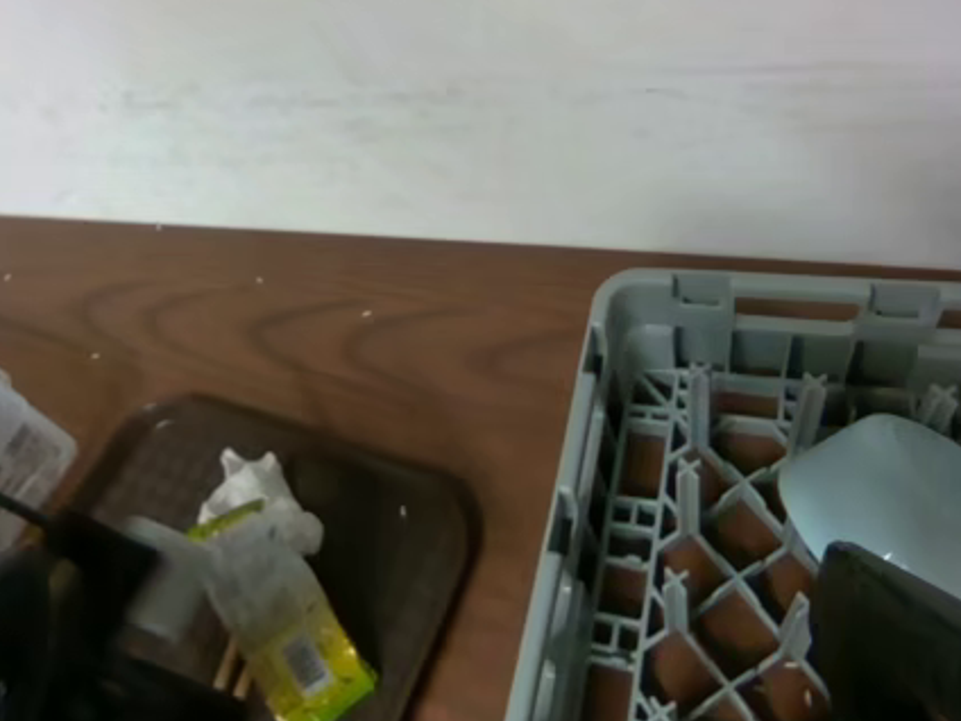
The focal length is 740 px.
Question: Looking at this frame, should the TCP go left to align with the white tissue?
Answer: Yep

Question: Project the fingertip-to-white tissue vector onto the approach axis: how long is it in cm? Reply in plain English.
Answer: Counting only the direction the gripper points, the white tissue is ahead of the jaw tips by 32.9cm.

